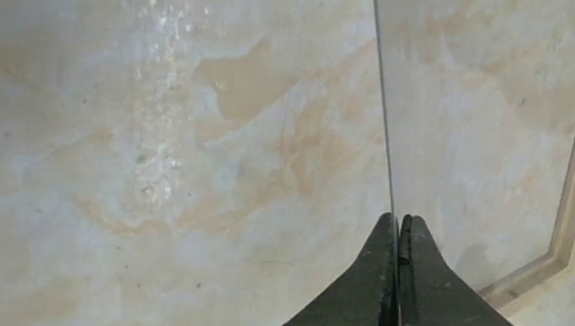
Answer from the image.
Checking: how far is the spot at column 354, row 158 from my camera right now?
27.1 centimetres
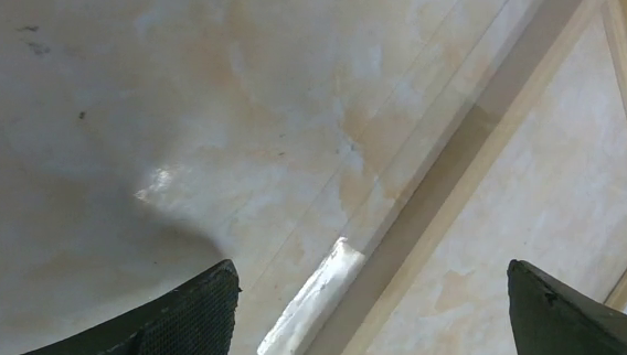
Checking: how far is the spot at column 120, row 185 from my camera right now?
12.8 centimetres
